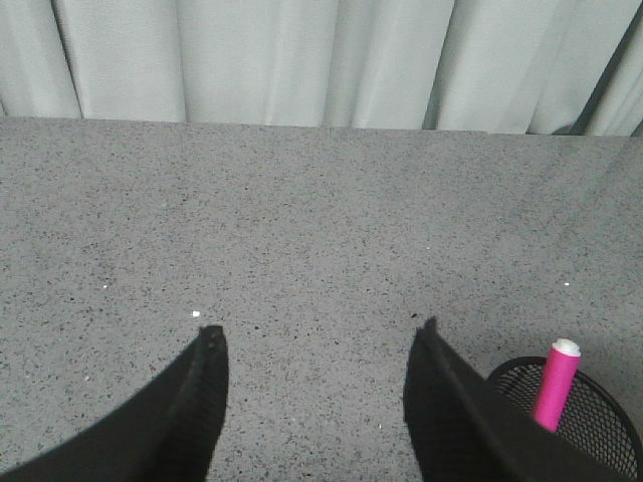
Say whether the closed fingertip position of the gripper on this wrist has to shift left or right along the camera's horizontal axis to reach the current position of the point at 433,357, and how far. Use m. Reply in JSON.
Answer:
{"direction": "right", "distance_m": 0.022}

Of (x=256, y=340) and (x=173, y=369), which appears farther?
(x=256, y=340)

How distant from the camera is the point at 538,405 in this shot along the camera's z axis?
284mm

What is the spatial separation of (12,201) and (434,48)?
454 millimetres

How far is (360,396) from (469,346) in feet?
0.36

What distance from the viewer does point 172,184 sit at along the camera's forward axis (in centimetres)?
48.3

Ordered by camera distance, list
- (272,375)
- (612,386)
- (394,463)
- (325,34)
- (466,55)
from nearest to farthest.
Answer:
(394,463) < (272,375) < (612,386) < (325,34) < (466,55)

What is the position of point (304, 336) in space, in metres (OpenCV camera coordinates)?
(-0.014, 0.091, 0.390)

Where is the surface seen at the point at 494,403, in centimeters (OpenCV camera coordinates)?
(2.8, 3.0, 8.2)

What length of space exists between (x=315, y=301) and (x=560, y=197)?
1.129ft

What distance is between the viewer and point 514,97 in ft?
2.04

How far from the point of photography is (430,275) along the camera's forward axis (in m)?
0.46

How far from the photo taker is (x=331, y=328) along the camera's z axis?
0.40 metres

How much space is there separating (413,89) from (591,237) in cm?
25.8

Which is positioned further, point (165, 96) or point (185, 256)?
point (165, 96)

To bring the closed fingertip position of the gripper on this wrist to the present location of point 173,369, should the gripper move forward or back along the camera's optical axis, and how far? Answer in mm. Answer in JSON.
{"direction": "back", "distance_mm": 27}

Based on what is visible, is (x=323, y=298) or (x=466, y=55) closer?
(x=323, y=298)

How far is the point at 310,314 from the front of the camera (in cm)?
40.6

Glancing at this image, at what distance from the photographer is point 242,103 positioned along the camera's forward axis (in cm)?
56.6

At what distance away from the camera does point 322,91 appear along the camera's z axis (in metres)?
0.56

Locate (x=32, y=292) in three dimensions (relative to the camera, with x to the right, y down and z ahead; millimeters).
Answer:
(-217, 54, 375)

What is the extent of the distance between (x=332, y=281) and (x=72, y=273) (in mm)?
209

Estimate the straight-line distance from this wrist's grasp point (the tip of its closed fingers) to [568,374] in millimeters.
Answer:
215

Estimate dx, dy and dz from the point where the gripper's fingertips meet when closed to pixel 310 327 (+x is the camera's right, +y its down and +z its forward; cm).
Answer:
(-0.9, 5.3, 28.0)

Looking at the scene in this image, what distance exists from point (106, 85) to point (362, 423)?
0.40m

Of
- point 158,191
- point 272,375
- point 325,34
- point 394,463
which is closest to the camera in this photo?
point 394,463

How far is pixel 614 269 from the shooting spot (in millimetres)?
512
